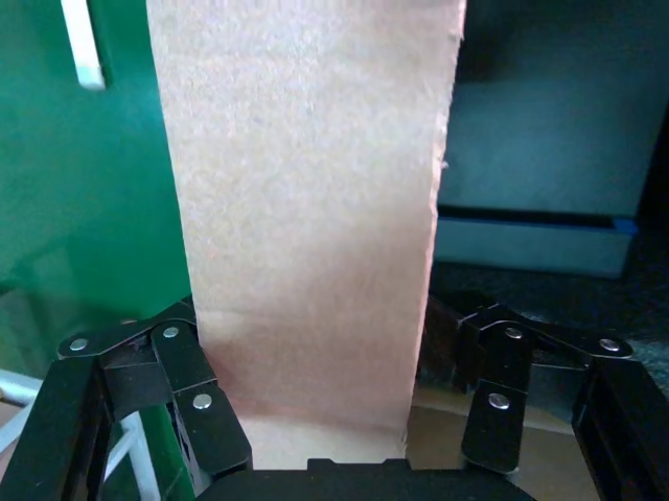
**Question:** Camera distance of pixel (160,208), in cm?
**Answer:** I'd say 86.8 centimetres.

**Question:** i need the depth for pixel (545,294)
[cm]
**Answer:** Estimated at 33.6 centimetres.

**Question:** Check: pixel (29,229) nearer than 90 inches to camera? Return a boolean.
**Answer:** True

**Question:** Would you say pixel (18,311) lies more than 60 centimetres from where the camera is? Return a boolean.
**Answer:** True

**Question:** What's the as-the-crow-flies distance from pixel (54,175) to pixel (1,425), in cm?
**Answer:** Roughly 51.9 centimetres.

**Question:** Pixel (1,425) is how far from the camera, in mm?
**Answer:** Roughly 855 millimetres.

